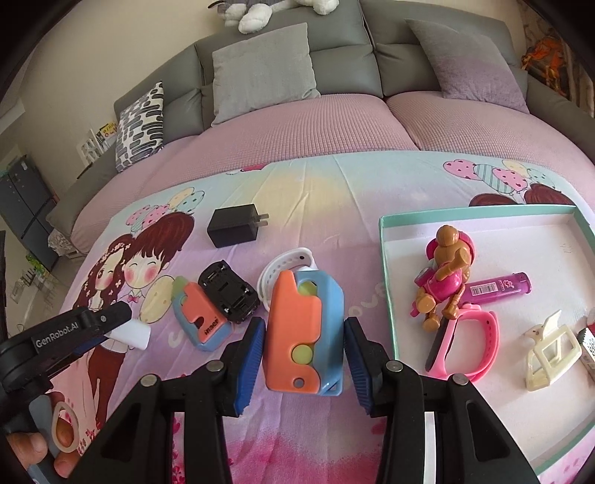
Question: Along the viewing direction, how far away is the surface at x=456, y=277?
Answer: approximately 12.6 cm

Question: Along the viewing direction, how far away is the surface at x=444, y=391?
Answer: approximately 6.3 cm

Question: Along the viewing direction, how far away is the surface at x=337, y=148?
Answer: approximately 37.3 cm

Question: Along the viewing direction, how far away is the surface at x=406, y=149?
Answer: approximately 35.7 cm

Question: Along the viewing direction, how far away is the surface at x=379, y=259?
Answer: approximately 19.6 cm

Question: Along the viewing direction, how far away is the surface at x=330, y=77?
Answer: approximately 62.7 cm

